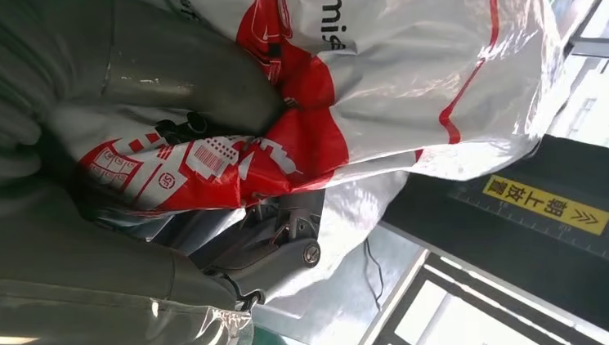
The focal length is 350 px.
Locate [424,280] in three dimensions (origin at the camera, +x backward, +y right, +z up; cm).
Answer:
(-265.9, 89.7, -80.8)

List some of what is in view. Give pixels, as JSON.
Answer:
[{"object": "bag", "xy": [399, 55]}]

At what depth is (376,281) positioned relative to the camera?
2.024 feet

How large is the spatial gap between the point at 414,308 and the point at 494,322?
524mm

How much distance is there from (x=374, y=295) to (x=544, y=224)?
384 mm

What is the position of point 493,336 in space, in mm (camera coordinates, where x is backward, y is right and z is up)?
(-2435, 1293, -1128)

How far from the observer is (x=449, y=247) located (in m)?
0.34

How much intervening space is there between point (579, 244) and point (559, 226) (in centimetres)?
1.9

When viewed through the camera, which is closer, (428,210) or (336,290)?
(428,210)

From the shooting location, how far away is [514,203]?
32.6cm

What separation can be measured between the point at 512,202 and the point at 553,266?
62 mm

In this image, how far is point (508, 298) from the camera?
243.9 cm

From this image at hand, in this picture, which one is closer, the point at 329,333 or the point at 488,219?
the point at 488,219

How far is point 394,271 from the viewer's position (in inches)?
25.99

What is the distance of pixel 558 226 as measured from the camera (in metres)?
0.30

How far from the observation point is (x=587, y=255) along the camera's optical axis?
0.29m

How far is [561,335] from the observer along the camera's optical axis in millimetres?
2284
